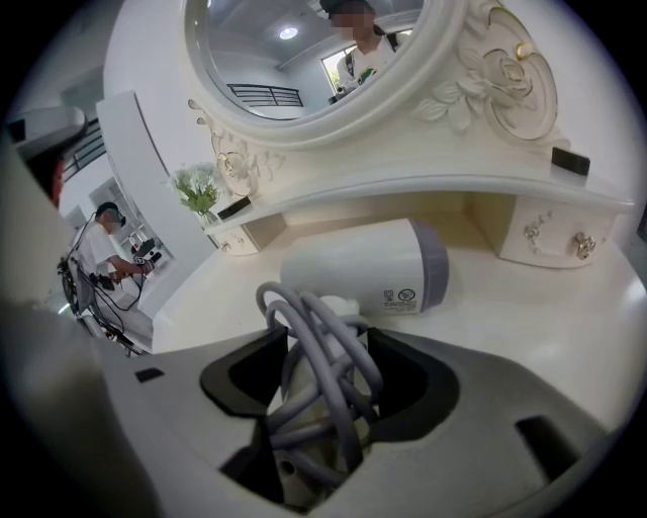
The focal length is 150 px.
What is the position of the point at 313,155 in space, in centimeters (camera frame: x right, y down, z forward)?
(-2.0, -17.0, 23.5)

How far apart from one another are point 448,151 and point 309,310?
0.246m

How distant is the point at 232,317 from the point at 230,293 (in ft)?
0.194

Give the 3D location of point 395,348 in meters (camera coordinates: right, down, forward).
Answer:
(0.033, 0.044, 0.060)

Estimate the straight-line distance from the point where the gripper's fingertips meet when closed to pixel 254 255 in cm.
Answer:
26.5

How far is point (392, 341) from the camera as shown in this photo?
6.7cm

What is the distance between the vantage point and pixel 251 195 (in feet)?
1.161

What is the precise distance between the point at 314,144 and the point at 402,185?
0.177 metres

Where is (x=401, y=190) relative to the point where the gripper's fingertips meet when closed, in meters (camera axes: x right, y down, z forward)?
(0.070, -0.105, 0.005)

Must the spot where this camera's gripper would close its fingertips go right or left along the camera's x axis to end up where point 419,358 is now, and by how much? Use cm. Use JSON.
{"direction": "right", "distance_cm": 4.5}

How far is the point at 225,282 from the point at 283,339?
0.270 metres

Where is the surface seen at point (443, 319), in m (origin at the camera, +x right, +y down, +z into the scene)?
(0.095, 0.053, 0.099)

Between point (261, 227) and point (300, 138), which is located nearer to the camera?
point (300, 138)

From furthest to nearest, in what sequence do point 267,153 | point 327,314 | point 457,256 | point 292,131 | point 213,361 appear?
point 267,153, point 292,131, point 457,256, point 327,314, point 213,361

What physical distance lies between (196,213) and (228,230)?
0.853 ft

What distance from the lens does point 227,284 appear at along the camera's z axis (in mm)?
270

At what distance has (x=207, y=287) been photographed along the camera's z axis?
0.296 m

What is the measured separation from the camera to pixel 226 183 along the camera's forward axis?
1.185 ft

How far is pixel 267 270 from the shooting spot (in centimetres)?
25.7

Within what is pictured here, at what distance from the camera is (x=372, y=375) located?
0.063m

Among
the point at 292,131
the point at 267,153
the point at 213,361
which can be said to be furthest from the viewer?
the point at 267,153

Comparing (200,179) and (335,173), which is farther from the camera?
(200,179)

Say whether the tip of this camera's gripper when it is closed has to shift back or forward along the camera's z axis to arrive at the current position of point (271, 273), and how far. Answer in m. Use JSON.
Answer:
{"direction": "forward", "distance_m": 0.138}

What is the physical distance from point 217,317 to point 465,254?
353mm

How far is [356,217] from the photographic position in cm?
28.4

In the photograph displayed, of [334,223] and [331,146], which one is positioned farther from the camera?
[334,223]

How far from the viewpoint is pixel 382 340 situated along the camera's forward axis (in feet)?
0.231
